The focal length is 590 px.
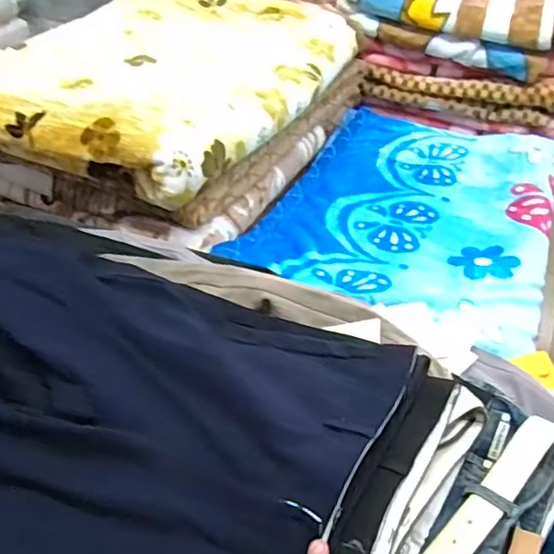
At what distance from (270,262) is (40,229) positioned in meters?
0.331

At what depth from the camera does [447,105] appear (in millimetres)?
1371

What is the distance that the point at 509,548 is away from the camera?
0.500m

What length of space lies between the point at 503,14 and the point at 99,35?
80.0 cm

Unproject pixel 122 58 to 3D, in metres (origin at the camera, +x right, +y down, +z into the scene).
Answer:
(-0.262, -0.372, 1.135)

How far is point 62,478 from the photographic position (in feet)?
1.863

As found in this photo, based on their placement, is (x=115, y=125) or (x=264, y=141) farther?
(x=264, y=141)

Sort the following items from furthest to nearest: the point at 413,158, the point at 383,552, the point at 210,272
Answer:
the point at 413,158 > the point at 210,272 > the point at 383,552

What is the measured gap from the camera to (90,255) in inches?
31.90

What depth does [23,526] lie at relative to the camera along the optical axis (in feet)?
1.777

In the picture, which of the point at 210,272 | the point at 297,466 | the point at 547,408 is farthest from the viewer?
the point at 210,272

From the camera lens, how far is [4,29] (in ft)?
7.174

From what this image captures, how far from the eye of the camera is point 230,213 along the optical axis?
1.014 m

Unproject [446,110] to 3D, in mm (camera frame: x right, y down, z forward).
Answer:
(391, -367, 1378)

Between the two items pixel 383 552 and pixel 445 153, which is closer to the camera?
pixel 383 552

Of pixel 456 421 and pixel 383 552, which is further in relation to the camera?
pixel 456 421

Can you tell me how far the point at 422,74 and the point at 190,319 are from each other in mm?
956

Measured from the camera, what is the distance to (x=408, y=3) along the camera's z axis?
130.5 centimetres

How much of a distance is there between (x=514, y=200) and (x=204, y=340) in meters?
0.738

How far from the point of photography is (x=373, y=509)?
0.490 m

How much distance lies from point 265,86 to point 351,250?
33.3 cm

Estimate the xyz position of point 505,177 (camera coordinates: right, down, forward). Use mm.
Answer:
(453, -190, 1165)

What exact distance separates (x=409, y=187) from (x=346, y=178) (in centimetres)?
12.3
